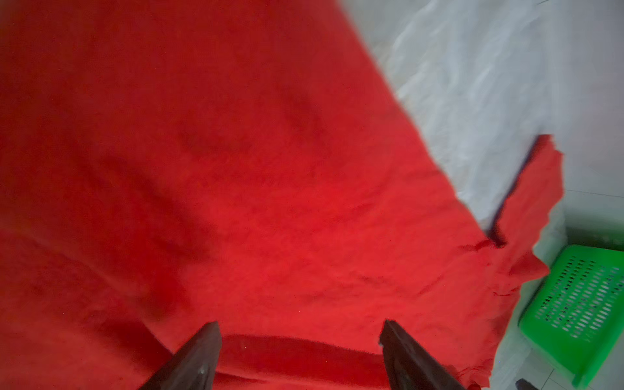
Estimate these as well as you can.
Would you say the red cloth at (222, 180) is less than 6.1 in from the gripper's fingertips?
yes

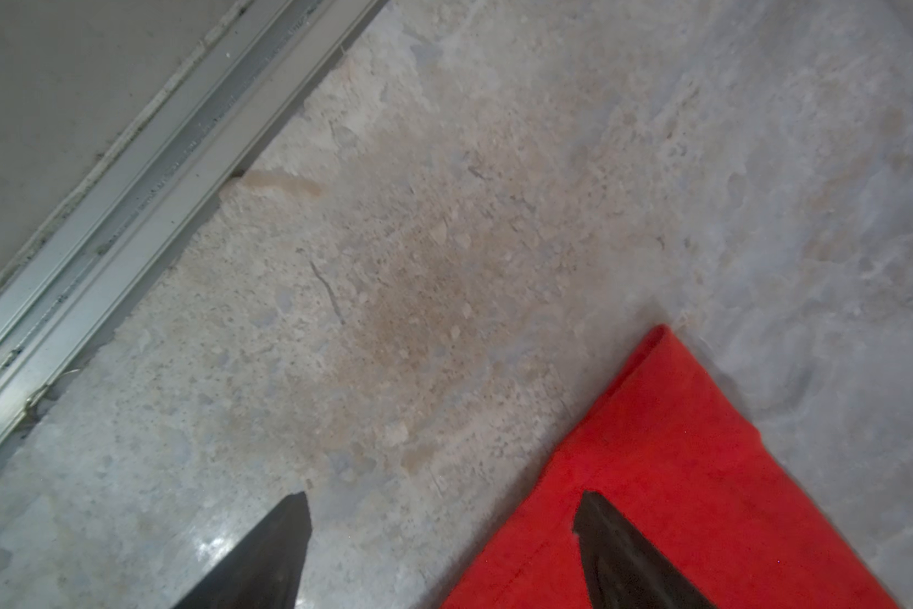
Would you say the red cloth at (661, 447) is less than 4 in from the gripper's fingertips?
yes

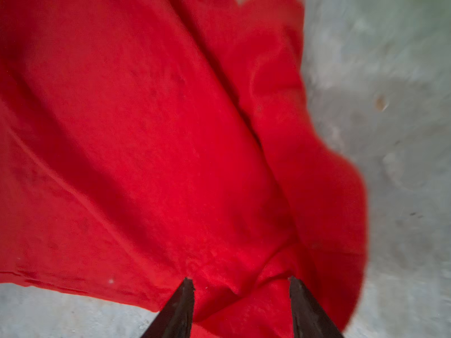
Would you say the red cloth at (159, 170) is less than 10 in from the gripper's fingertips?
yes

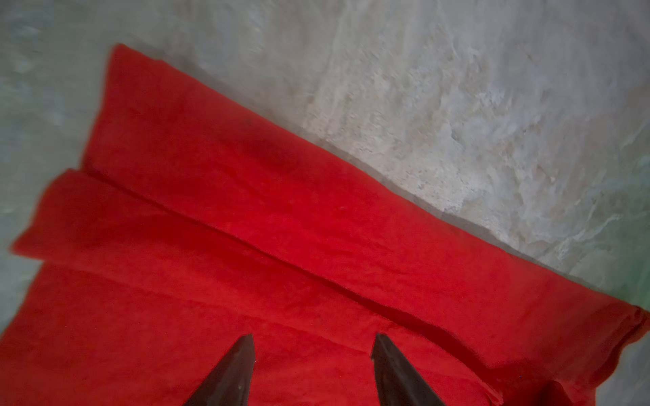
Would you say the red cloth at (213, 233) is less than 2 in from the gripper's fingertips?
no

